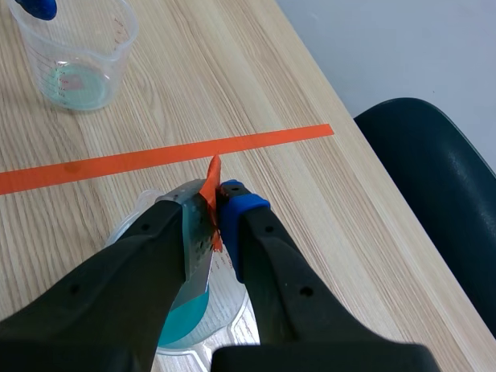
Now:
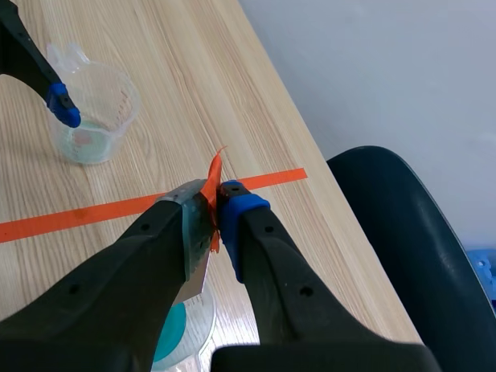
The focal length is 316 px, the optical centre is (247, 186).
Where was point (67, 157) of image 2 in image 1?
[54, 103]
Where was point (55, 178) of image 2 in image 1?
[39, 127]
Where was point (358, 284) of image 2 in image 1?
[402, 251]
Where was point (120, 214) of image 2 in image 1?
[121, 169]
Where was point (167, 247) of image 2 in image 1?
on the gripper
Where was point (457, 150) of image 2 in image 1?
[481, 117]
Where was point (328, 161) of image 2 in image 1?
[356, 118]
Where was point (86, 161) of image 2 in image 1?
[77, 107]
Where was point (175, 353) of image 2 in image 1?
[196, 331]
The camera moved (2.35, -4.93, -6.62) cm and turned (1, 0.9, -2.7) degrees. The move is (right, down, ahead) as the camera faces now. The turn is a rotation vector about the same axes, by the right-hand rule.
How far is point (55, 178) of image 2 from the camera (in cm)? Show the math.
Same point in image 1: (39, 127)
Lens distortion: small
Without the rotation = (39, 127) rotated by (-1, -0.9, 2.7) degrees = (35, 122)
Disparity in y = 122 - 178 = -56 px
Pixels from centre = 122 - 186 = -64 px
Depth = (focal length * move down - pixels from centre * move ahead) / disparity = (316 * (-4.93) - (-64) * (-6.62)) / (-56) = (-1557.88 - 423.68) / (-56) = -1981.56 / (-56) = 35.4 cm
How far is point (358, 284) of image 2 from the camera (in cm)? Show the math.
Same point in image 1: (402, 251)
Lens distortion: small
Without the rotation = (402, 251) rotated by (-1, -0.9, 2.7) degrees = (393, 263)
Disparity in x = 393 - 358 = 35 px
Pixels from centre = 393 - 247 = 146 px
Depth = (focal length * move right - pixels from centre * move ahead) / disparity = (316 * 2.35 - 146 * (-6.62)) / 35 = (742.6 - (-966.52)) / 35 = 1709.12 / 35 = 48.8 cm
